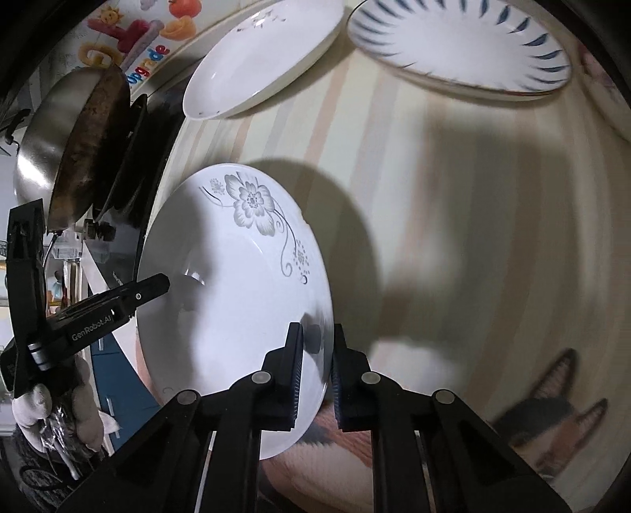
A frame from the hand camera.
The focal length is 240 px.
Please tell me the depth of the point at 133,167 as seen from the camera.
A: 16.3 cm
B: 27.0 cm
Answer:
B
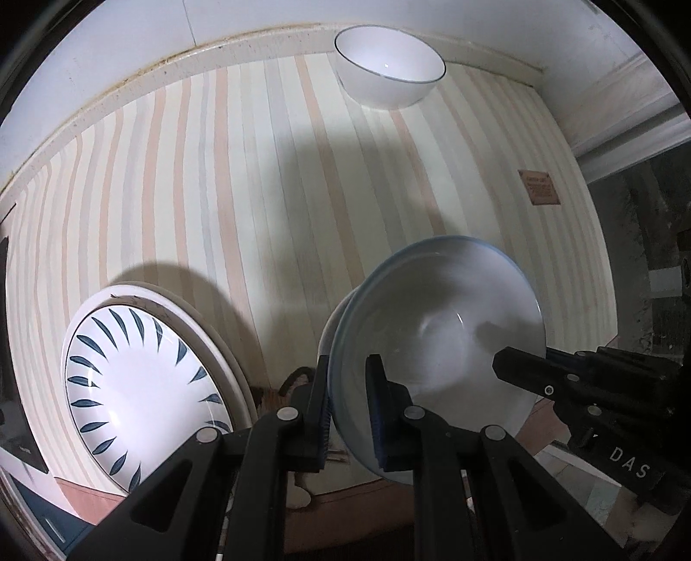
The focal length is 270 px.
Please tell me the depth of the point at 267,213 as seen from the camera.
A: 20.9 cm
B: 39.6 cm
Answer:
A
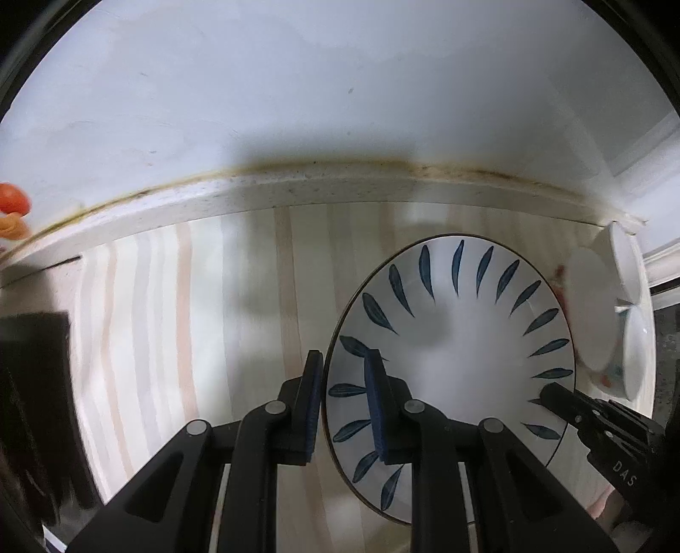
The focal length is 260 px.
Please tell me the depth of the point at 233,322 as seen from the camera.
A: 18.0 cm
B: 31.9 cm
Answer:
A
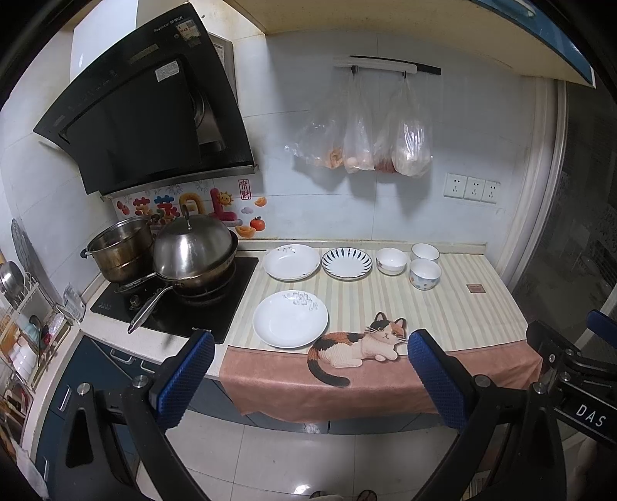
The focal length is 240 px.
Please tell me the depth of the point at 402,140 as seen from the camera.
A: 57.4 cm
B: 106.4 cm
Answer:
A
